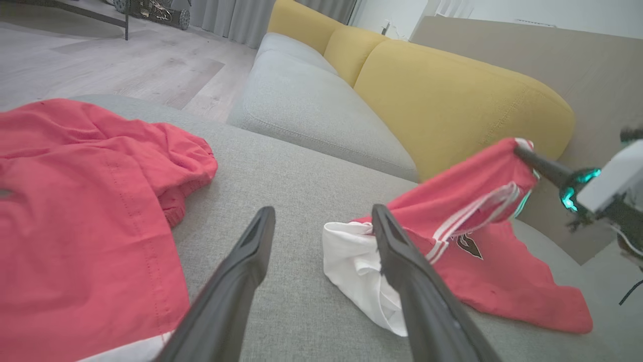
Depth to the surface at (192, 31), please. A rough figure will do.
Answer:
263 centimeters
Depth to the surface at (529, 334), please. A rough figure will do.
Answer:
26 centimeters
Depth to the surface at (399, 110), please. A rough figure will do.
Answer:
101 centimeters
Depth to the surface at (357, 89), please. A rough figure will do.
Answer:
149 centimeters
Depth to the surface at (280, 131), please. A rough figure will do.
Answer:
58 centimeters
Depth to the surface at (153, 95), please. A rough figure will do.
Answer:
115 centimeters
